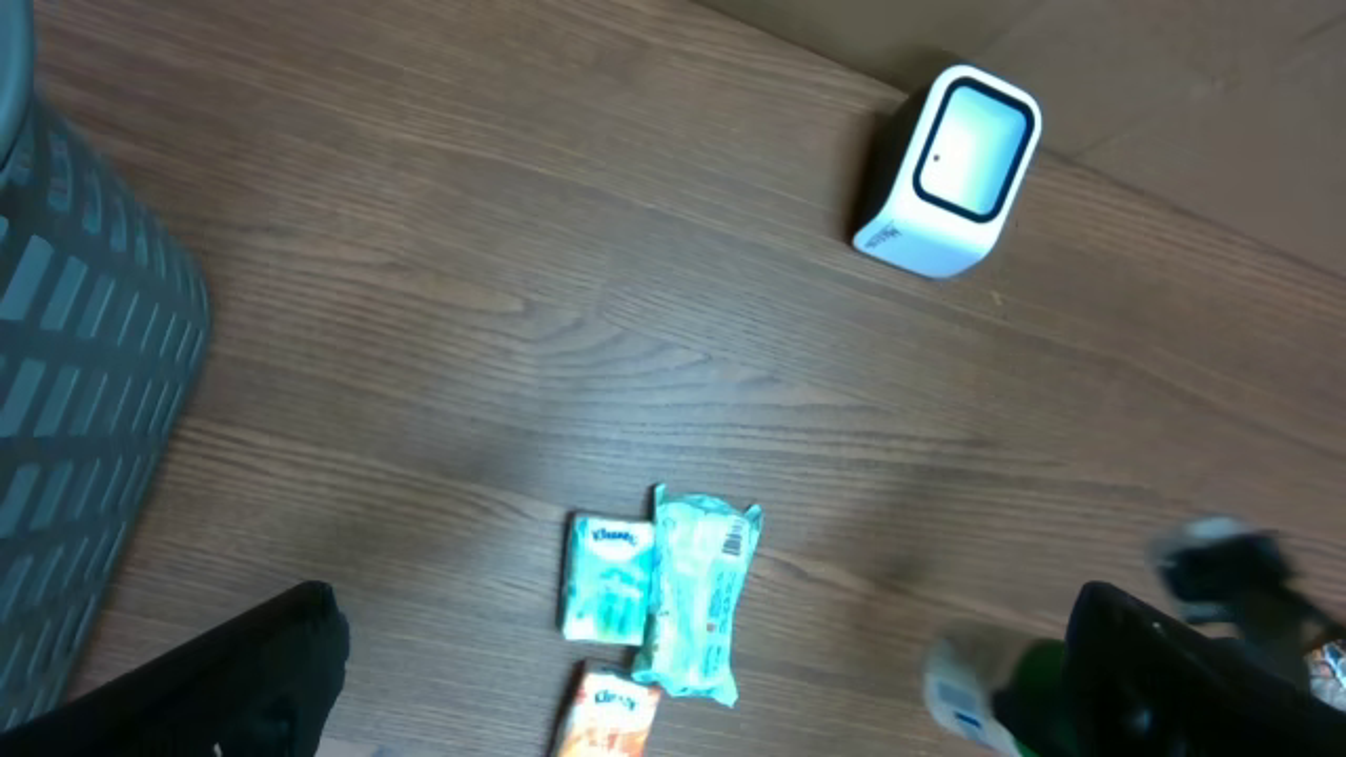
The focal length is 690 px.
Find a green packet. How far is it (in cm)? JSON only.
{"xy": [707, 535], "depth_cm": 44.4}
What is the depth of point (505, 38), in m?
0.463
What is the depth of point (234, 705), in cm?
7.3
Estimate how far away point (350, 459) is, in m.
0.413
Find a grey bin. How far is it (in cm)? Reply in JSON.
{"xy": [106, 305], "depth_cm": 26.3}
